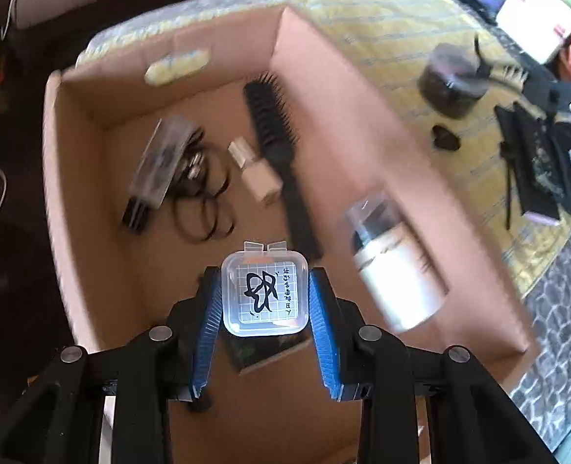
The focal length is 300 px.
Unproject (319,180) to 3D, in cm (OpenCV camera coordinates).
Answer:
(3.0, -4.5, 26.1)

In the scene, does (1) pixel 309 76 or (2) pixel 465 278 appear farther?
(1) pixel 309 76

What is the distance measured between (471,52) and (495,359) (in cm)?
48.7

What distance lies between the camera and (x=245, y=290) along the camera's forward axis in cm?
11.1

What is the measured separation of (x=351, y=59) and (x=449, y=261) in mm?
166

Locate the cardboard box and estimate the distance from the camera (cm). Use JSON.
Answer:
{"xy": [365, 101], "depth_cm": 20.0}

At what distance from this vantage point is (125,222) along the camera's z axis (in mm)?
214

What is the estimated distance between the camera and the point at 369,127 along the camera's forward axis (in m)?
0.210

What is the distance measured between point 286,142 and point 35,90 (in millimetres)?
1069

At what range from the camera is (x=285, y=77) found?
0.281 meters

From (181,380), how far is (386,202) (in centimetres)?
19.4

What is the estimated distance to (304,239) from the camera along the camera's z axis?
0.233 metres

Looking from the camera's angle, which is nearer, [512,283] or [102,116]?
[512,283]

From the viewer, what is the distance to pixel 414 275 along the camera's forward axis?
19.4 cm

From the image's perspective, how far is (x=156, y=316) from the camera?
20.8 centimetres

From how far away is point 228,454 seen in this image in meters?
0.178

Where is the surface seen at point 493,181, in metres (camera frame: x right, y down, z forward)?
(0.246, -0.051, 0.290)

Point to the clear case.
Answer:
(265,295)
